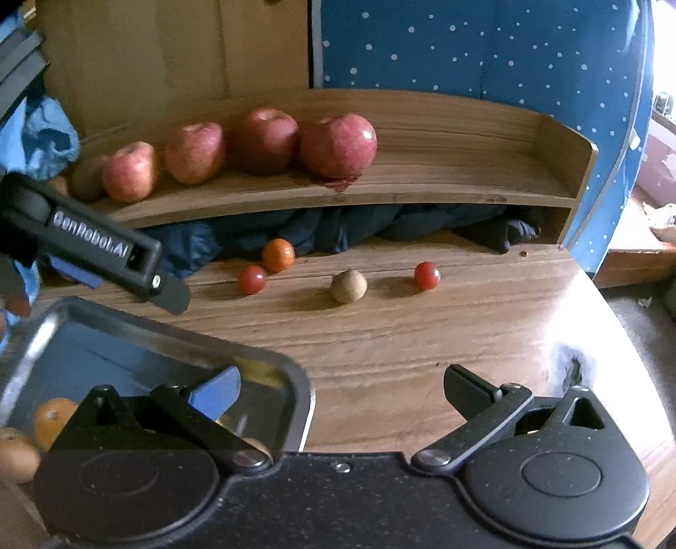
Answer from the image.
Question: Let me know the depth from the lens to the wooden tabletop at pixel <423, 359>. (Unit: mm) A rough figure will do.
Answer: 230 mm

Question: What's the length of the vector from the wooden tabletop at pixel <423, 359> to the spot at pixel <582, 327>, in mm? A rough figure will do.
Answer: 178 mm

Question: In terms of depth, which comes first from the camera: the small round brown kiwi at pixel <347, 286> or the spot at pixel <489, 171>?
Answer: The small round brown kiwi at pixel <347, 286>

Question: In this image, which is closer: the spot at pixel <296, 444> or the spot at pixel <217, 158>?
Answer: The spot at pixel <296, 444>

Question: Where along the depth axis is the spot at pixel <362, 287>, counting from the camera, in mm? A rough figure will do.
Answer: 257 mm

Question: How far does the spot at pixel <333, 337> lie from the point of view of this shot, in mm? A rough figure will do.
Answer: 244 mm

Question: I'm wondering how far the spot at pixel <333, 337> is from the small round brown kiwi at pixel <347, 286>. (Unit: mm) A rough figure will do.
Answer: 42 mm

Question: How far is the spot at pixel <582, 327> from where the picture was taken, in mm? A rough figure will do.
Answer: 244 mm

